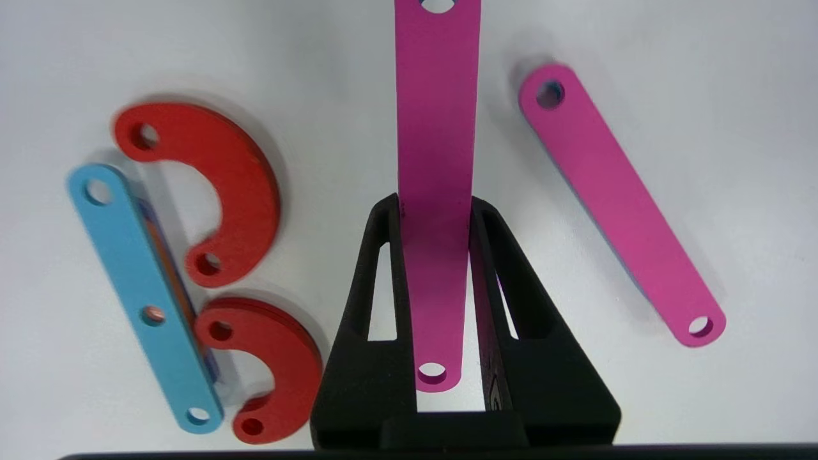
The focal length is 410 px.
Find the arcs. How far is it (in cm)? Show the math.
Pixel: (247, 189)
Edge pixels: (164, 102), (255, 266)
Apparent size = sqrt((255 - 164)^2 + (266 - 102)^2) = 188 px
Actual size: about 6.4 cm
Distance = focal length * actual size / apparent size = 410 * 6.4 / 188 = 14.0 cm
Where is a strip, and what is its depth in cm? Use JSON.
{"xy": [438, 128], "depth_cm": 10.6}
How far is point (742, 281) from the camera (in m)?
0.17
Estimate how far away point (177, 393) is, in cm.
17.2
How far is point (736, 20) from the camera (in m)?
0.14
